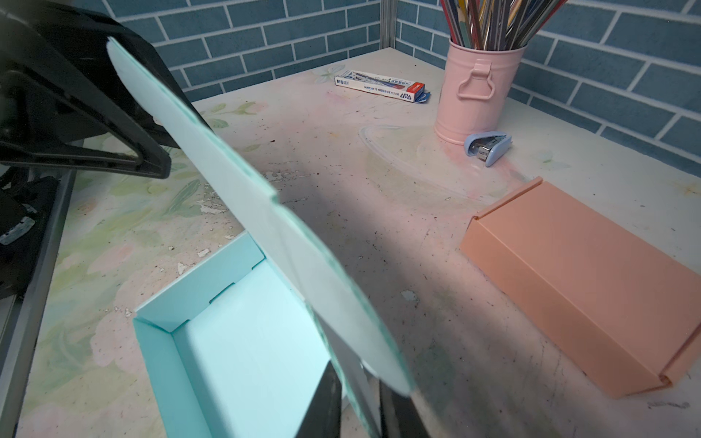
Operator: Estimate how far from the lens the surface at 465,223 is. (Unit: mm) Reply in plain English.
Robot: Close to 283 millimetres.
Operator: Distance of the surface at 334,178 from the lens in mm? Reply in plain English.
Robot: The camera is 343 millimetres from the surface at 334,178.
Operator: Does the surface at 179,373 appear closer to the camera than the surface at 259,50 in this picture?
Robot: yes
Operator: How far off is the surface at 405,86 from the surface at 259,50 in mm? Reply in plain English.
Robot: About 364 millimetres, straight-line.
Operator: Give the depth of the surface at 405,86 relative to the camera. (Unit: mm) Reply in plain English.
Robot: The depth is 481 millimetres.
Operator: Looking at this photo, is the surface at 534,51 farther from the camera than the surface at 119,129?
Robot: yes
Operator: What's the length of the vector from the surface at 334,178 to the surface at 465,223 in mm? Reply in plain English.
Robot: Around 176 millimetres.
